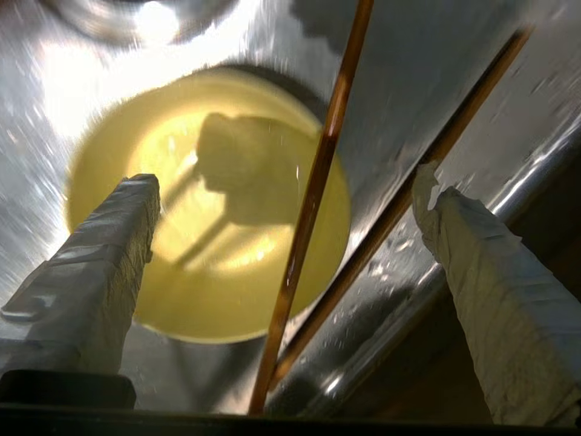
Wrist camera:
| the surface at (360,44) observed depth | 6.9 in |
| depth at the surface at (131,92) | 7.1 in |
| distance from camera to the surface at (40,40) | 6.6 in |
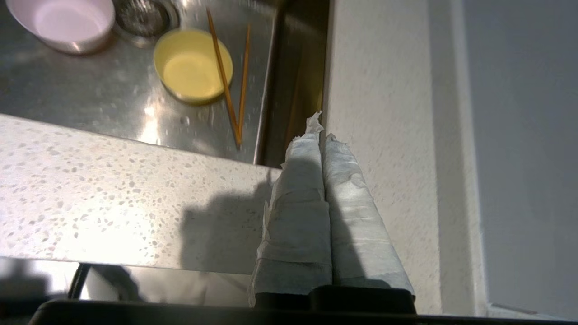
| the surface at (398,31) observed depth | 15.6 in |
| depth at the surface at (213,230) | 9.8 in |
| distance from camera to the surface at (234,142) | 19.4 in |
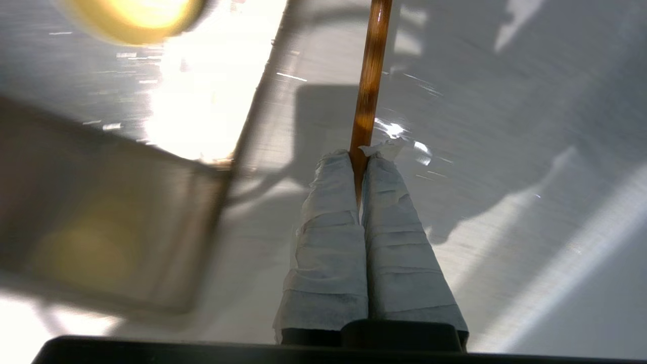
| the surface at (292,60) observed depth | 6.3 in |
| depth at the surface at (532,112) | 6.8 in |
| distance from camera to the surface at (248,116) | 6.7 in |
